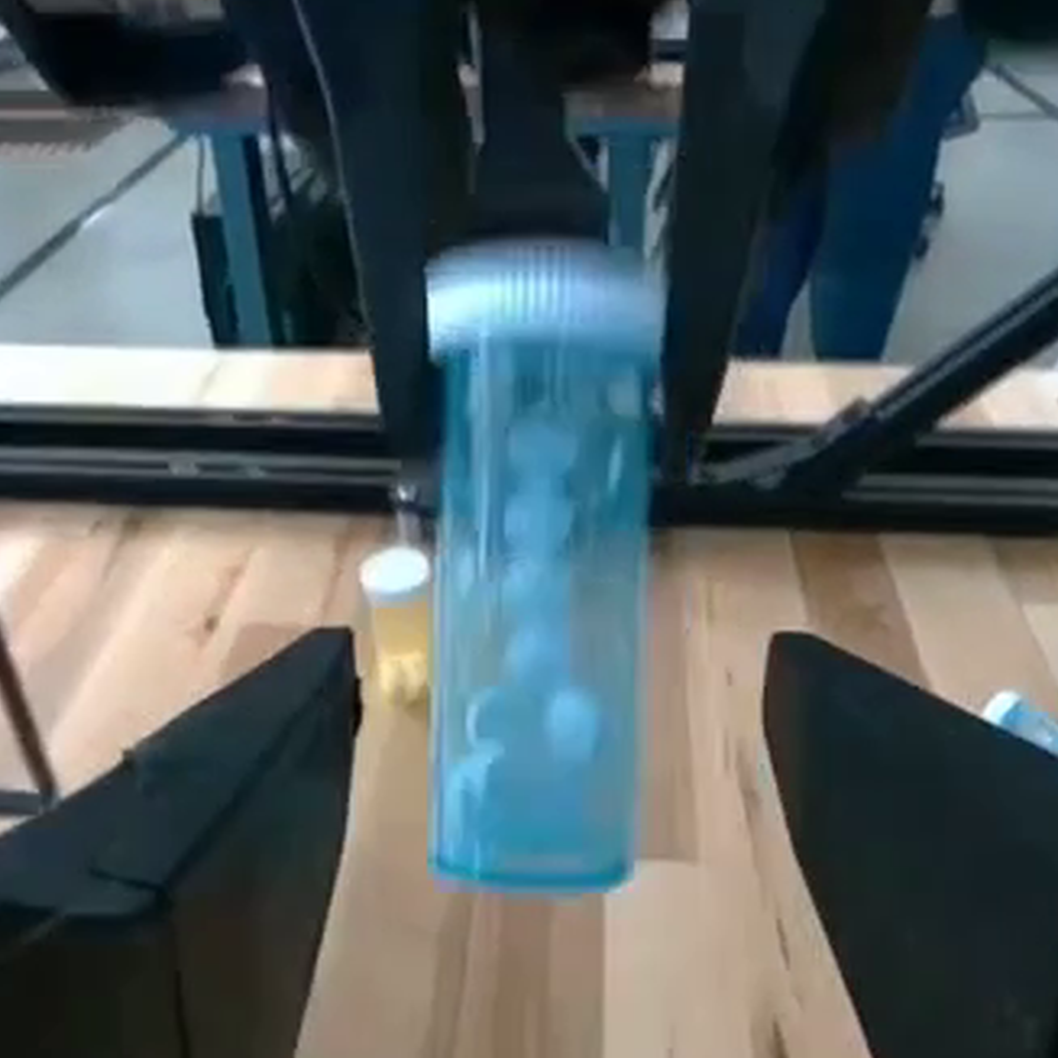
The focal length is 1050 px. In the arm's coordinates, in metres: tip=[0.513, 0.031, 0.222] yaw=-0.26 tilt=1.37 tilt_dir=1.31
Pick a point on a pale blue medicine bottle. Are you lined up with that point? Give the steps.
Pale blue medicine bottle: at (532, 571)
Where the gripper would land if lowered vertically: (581, 767)
Offset right in the picture ~ -0.005 m
Offset up in the picture ~ 0.013 m
Picture right, in the arm's axes = (cos(yaw), sin(yaw)) = (cos(-0.26), sin(-0.26)) = (0.966, -0.257)
Picture up, in the arm's axes = (-sin(yaw), cos(yaw)) = (0.257, 0.966)
Move = offset right * picture right + offset up * picture up = -0.005 * (0.966, -0.257) + 0.013 * (0.257, 0.966) = (-0.001, 0.014) m
Goal = tip + move = (0.513, 0.031) + (-0.001, 0.014) = (0.512, 0.045) m
Distance to move = sqrt((-0.001)**2 + 0.014**2) = 0.014 m
Lined up (within 0.02 m)? 0.014 < 0.02, so yes
